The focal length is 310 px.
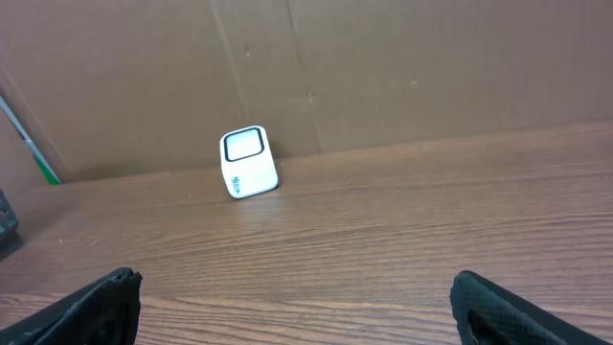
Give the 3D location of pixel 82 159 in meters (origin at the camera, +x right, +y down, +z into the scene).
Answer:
(-0.616, -0.032, 0.859)

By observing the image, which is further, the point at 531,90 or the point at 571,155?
the point at 531,90

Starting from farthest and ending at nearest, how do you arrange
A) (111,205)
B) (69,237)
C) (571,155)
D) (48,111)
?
1. (48,111)
2. (111,205)
3. (69,237)
4. (571,155)

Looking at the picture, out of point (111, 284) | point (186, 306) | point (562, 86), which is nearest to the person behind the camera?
point (111, 284)

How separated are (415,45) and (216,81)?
38.9 centimetres

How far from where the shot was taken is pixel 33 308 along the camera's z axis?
0.410 meters

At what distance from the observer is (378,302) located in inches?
11.78

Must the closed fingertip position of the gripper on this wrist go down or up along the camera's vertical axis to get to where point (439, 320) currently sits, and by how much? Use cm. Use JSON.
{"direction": "down", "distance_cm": 9.5}

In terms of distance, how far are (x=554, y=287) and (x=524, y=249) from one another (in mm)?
49

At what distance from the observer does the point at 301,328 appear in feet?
0.964

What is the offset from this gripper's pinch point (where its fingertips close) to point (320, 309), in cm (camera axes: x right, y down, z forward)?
(1.7, 10.2, 21.3)

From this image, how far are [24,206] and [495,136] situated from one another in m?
1.087

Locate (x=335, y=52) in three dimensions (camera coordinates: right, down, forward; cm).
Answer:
(5.7, -21.4, 55.9)

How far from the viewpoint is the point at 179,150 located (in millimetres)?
756

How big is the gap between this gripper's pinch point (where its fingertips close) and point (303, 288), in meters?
0.259

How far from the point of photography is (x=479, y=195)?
407 millimetres

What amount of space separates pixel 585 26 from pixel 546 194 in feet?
0.919

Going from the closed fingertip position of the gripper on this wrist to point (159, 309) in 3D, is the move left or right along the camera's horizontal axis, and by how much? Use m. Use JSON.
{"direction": "left", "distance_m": 0.167}

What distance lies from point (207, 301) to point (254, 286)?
0.055 metres

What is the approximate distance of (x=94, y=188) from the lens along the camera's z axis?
2.589 feet

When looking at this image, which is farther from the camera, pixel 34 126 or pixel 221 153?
pixel 34 126

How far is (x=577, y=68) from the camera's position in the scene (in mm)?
484

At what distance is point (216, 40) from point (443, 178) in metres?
0.482

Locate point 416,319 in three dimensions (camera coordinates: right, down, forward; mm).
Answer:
(100, 132, 274)

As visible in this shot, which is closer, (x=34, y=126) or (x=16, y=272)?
(x=16, y=272)

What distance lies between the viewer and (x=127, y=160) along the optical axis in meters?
0.818

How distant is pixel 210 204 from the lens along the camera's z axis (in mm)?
561
